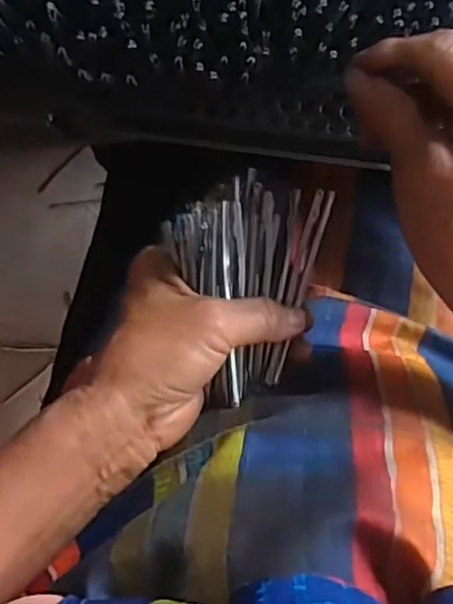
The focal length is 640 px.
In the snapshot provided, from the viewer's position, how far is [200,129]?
1.205 feet

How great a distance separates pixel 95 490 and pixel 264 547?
0.092 m

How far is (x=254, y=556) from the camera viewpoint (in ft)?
0.826

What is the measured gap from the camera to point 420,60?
0.873 feet

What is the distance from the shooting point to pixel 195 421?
1.090ft

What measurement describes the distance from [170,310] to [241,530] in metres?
0.101

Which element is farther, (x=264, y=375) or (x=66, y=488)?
(x=264, y=375)

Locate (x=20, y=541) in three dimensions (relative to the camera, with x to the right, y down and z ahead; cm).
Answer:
(-9.0, 10.5, 29.1)

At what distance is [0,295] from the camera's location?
3.173ft

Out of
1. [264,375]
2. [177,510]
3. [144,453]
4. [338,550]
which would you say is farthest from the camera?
[264,375]

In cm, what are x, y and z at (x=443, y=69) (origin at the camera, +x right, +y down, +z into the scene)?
(9.0, -9.7, 26.0)

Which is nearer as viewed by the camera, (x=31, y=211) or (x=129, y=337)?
(x=129, y=337)

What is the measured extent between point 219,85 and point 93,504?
226 millimetres

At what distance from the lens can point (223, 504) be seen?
27.3 cm

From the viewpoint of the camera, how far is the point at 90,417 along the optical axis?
0.947ft

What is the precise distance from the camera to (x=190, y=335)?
0.969ft

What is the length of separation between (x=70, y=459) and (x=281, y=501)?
0.095m

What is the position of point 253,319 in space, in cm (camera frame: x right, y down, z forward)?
(1.3, 0.8, 30.8)

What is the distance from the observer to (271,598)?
181 millimetres

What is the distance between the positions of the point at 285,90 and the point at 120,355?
6.86 inches

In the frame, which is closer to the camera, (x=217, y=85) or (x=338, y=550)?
(x=338, y=550)

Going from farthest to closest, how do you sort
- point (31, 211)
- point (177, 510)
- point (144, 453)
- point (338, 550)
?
point (31, 211) > point (144, 453) > point (177, 510) > point (338, 550)
